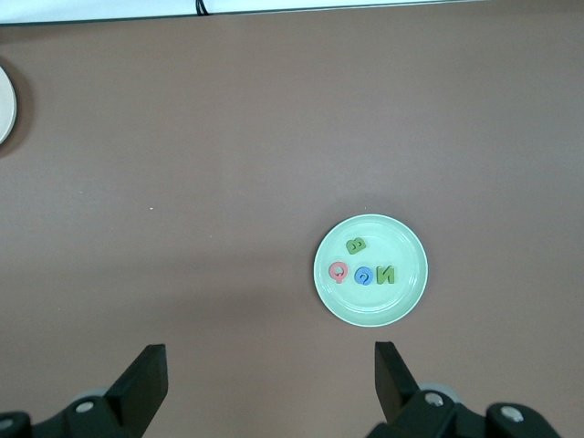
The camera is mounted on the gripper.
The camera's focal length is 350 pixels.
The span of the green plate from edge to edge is 0.197 m.
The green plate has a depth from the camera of 0.629 m.
